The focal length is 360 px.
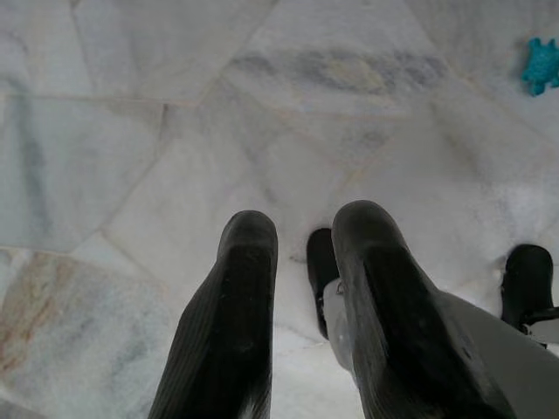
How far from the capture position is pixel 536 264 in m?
0.576

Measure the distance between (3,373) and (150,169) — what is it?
1.619 ft

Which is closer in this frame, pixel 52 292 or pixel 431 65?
pixel 431 65

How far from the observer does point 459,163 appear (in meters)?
0.612

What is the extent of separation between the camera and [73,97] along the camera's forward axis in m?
0.683

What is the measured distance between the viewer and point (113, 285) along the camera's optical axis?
2.187 ft

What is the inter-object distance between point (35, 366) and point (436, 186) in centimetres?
82.3

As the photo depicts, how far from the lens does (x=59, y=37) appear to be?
690 millimetres

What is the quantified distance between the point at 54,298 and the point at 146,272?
0.640 feet

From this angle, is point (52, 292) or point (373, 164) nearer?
point (373, 164)

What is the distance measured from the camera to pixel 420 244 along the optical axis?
618 millimetres

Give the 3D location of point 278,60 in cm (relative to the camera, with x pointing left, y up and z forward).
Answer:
(1.1, 27.0, 64.0)

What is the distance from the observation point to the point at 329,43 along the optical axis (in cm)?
63.1

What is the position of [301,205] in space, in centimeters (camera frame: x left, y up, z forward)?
(-3.2, 0.8, 63.4)

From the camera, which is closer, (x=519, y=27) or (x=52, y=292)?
(x=519, y=27)

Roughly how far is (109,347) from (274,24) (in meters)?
0.675

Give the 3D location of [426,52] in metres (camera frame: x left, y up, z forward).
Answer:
(-0.248, 0.274, 0.615)

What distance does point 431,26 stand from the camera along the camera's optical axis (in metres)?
0.614

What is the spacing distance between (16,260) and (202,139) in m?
0.441

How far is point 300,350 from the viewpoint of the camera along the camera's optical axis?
2.073 ft

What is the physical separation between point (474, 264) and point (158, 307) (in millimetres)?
569
